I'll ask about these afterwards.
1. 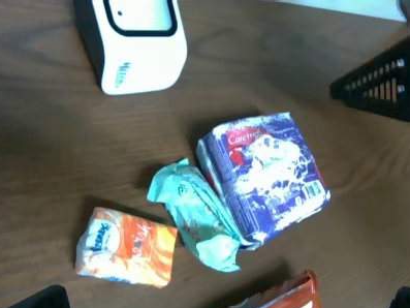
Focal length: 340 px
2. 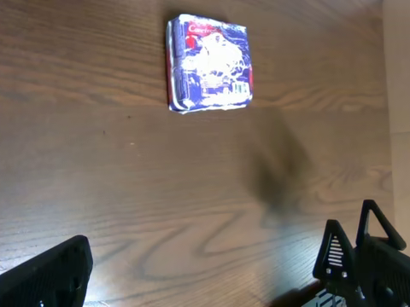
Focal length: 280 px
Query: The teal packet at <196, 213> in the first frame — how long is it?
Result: 112 millimeters
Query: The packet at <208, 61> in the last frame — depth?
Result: 368 millimeters
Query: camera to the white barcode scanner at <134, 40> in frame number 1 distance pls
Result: 307 millimeters
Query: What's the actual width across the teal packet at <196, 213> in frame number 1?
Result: 50 millimeters
